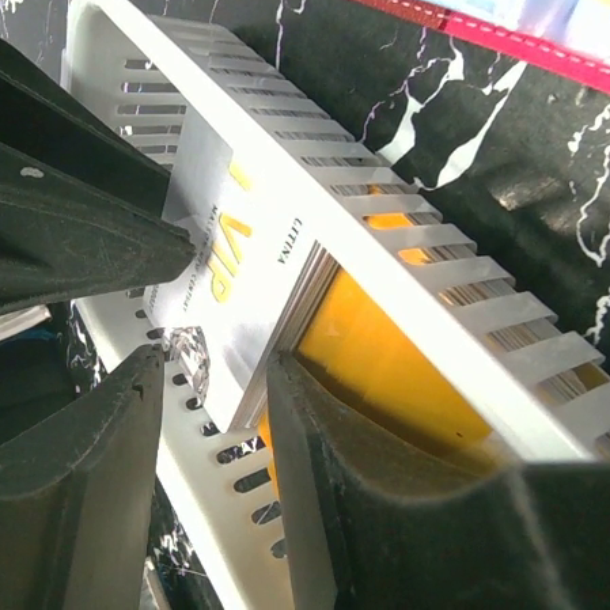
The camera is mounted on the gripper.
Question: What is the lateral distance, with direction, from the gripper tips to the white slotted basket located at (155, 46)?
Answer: Looks like 0.012 m left.

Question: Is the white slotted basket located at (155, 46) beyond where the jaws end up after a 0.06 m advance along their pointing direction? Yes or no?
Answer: no

